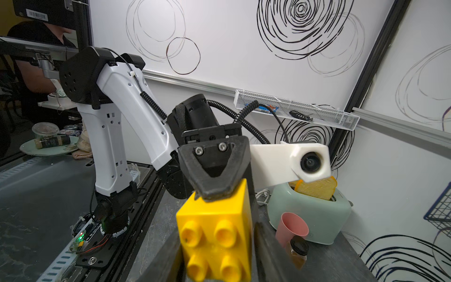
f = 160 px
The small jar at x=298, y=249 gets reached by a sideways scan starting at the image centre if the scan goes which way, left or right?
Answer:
right
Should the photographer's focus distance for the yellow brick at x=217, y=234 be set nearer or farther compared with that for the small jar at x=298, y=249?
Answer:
nearer
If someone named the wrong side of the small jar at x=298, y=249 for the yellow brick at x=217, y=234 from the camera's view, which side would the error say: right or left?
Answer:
right
